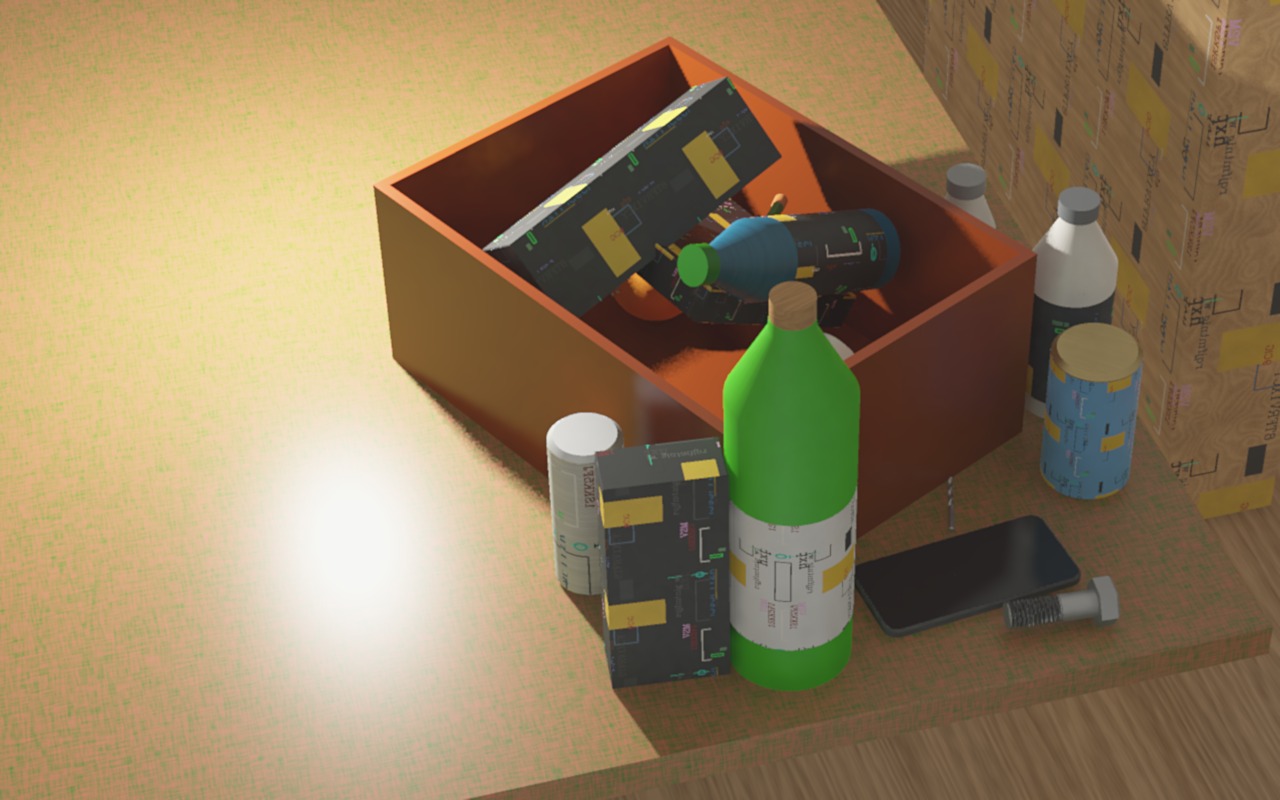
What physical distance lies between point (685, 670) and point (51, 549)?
48.8cm

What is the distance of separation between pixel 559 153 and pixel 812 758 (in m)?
1.083

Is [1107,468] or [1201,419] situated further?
[1201,419]

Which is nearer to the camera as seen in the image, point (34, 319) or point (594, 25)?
point (34, 319)

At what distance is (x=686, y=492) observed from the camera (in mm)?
1753

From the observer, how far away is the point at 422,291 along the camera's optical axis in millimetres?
2051

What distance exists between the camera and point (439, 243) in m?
1.995

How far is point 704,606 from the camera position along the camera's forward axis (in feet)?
5.980

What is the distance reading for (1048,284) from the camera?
1.988 meters

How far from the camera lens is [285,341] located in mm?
2165

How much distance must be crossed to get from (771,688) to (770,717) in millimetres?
27

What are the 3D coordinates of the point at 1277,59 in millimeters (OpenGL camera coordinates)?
(677, 361, -2861)

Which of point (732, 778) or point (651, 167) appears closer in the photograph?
point (651, 167)

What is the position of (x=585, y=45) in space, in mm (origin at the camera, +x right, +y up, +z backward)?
(-50, 327, -2486)

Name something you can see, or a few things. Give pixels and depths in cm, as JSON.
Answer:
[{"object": "box", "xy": [638, 198], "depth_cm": 198.8}]

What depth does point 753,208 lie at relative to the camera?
7.167ft

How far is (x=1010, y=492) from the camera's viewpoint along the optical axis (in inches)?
78.91

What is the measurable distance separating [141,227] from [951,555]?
0.779 m
